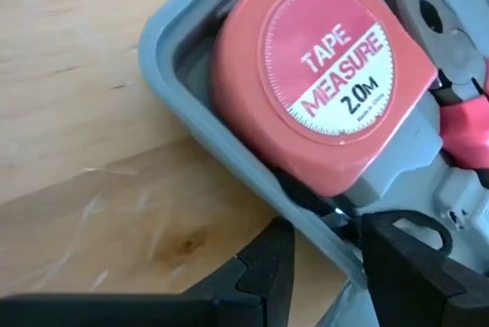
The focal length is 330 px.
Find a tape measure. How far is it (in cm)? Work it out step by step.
Pixel: (323, 74)
Edges: (233, 9), (395, 131)
Apparent span = √((395 - 233)² + (131 - 9)²) = 203 px
Actual span ≈ 5.0 cm
Distance from the camera = focal length · actual span / apparent span = 330 · 5.0 / 203 = 8.1 cm
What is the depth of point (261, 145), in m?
0.079
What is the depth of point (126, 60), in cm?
9.4
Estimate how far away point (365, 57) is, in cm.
8.4
